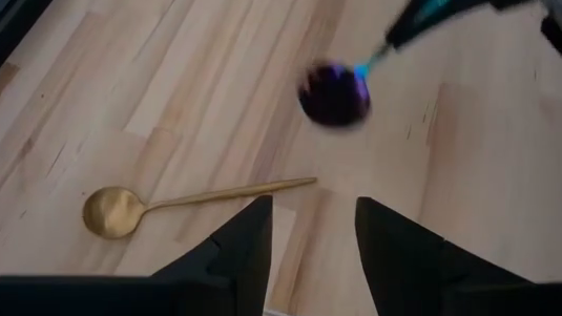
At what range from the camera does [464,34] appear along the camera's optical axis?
1.115 ft

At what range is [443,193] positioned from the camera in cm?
28.1

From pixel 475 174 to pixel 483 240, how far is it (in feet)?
0.18

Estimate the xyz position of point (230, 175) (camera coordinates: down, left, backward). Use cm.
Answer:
(1.5, 4.1, -28.2)

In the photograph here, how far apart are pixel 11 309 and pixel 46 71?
1.124ft

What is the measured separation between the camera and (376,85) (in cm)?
31.5

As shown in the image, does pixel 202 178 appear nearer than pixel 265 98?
Yes

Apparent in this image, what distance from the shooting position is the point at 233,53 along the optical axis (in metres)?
0.32

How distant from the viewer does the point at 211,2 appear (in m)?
0.34

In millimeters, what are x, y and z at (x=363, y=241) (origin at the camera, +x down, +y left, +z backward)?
(24, -24, -96)

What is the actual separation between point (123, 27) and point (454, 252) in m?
0.35

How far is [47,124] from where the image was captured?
11.48 inches

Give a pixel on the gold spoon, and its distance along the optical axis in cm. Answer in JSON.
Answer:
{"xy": [183, 199], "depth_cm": 27.2}

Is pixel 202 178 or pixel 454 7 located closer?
pixel 454 7

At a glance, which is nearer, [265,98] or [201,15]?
[265,98]

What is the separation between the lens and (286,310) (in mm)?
247

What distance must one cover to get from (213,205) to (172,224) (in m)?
0.03

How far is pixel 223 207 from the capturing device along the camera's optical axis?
272 mm
